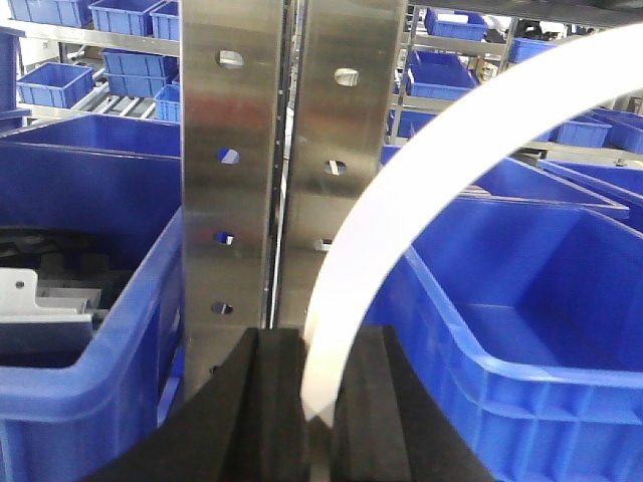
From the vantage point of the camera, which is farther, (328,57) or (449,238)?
(449,238)

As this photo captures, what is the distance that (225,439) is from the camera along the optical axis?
0.251 feet

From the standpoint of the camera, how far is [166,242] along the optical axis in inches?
13.27

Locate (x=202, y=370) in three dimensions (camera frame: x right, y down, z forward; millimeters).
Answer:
(-77, 108, 356)

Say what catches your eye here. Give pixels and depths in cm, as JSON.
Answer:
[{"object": "blue bin", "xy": [521, 332], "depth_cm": 67.7}, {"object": "PVC pipe", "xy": [361, 251], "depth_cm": 10.0}]

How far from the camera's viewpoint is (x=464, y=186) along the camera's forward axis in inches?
3.63

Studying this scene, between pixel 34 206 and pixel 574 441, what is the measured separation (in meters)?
0.66

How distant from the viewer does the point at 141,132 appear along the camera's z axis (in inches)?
42.41

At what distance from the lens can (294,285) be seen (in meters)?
0.29

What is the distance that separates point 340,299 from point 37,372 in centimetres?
15.9

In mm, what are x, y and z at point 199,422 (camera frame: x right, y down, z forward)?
(-18, 33, 81)

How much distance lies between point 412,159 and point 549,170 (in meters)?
1.17

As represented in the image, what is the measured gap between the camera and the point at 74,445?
205 millimetres

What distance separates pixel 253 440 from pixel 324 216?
19.1cm

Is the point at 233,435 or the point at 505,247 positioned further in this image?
the point at 505,247

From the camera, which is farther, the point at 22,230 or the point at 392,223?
the point at 22,230

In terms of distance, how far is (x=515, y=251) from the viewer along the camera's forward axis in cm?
70.9

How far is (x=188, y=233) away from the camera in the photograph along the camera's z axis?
0.26m
